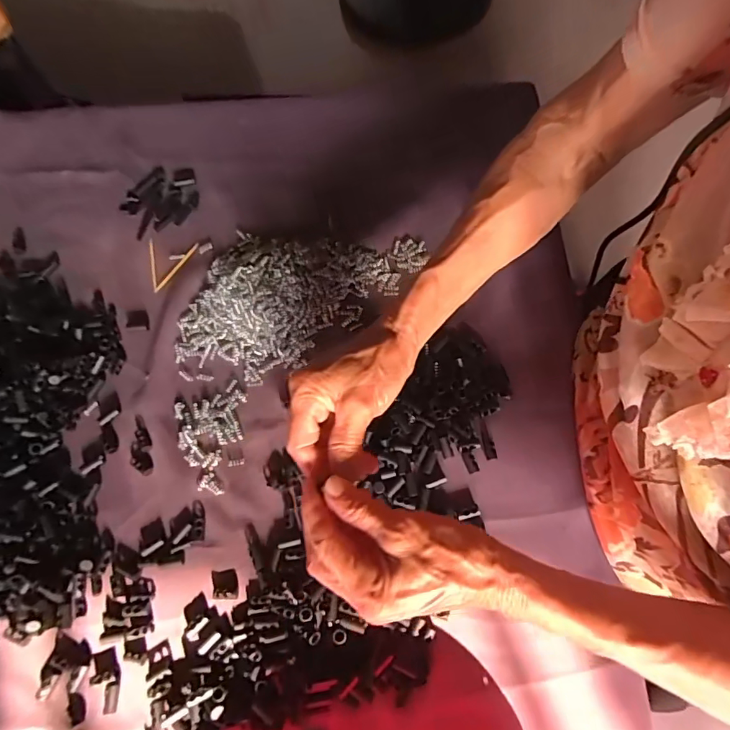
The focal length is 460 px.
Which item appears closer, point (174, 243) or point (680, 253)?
point (680, 253)

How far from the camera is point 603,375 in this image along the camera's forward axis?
32.8cm

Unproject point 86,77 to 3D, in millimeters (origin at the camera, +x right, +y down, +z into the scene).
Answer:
(-1080, -1112, 1834)

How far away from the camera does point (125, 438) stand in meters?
0.391

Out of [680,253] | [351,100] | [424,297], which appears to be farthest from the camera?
[351,100]

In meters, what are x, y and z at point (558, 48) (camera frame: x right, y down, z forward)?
(0.807, -1.318, 1.941)

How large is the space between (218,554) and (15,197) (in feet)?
1.368

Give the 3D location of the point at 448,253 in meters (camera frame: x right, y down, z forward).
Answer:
(0.058, -0.078, 0.322)

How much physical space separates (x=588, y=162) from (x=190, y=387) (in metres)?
0.362

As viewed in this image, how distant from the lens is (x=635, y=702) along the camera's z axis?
309 mm

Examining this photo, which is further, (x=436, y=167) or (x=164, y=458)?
(x=436, y=167)

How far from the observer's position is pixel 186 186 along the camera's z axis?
0.475 meters

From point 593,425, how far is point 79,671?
420 millimetres

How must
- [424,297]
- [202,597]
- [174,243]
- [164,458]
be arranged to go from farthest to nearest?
[174,243] → [164,458] → [202,597] → [424,297]

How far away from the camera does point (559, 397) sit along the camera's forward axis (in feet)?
1.269

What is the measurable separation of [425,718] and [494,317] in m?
0.310

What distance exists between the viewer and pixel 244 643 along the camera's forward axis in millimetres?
331

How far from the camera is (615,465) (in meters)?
0.333

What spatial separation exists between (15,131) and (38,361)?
0.926ft

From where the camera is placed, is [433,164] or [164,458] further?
[433,164]

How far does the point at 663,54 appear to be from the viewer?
23.6 centimetres

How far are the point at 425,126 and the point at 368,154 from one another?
69 mm

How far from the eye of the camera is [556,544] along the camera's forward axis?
1.134 feet
